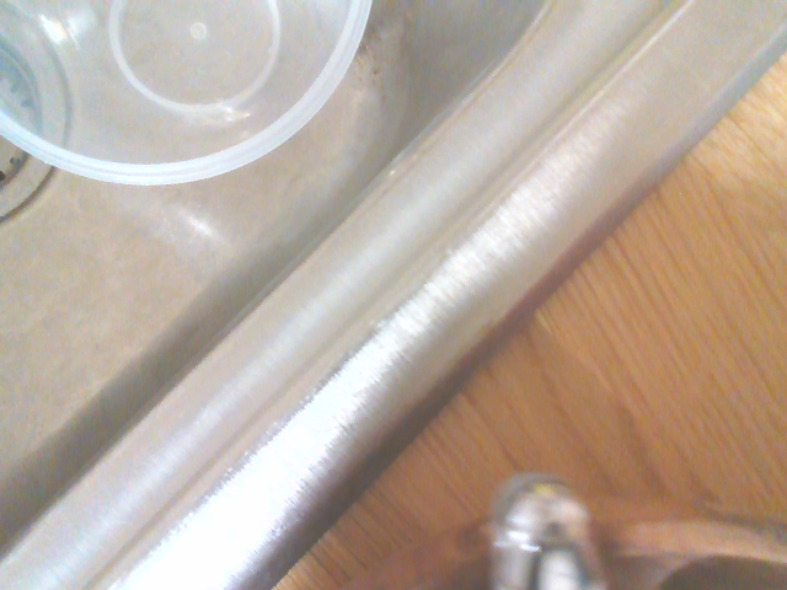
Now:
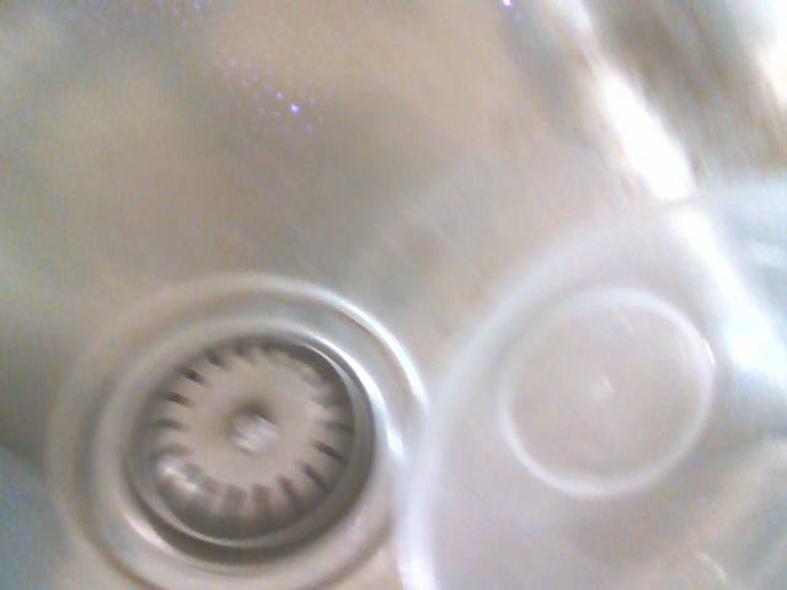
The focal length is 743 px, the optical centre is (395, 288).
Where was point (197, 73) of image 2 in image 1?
out of view
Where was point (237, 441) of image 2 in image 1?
out of view
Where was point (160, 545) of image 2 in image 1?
out of view
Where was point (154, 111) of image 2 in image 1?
out of view
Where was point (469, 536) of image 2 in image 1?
[102, 132]
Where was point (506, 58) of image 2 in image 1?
out of view
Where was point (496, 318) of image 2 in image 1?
out of view
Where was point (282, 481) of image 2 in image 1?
out of view
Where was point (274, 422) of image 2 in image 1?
out of view
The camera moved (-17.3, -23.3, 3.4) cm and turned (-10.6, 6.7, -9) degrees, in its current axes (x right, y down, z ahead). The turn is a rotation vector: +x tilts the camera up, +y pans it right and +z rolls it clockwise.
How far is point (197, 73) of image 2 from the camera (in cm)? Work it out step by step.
Same point in image 1: out of view, so can't triangulate
Depth by eye ~ 24.0 cm
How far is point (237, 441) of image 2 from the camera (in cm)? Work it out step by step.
Same point in image 1: out of view, so can't triangulate
Depth by eye ~ 26.4 cm
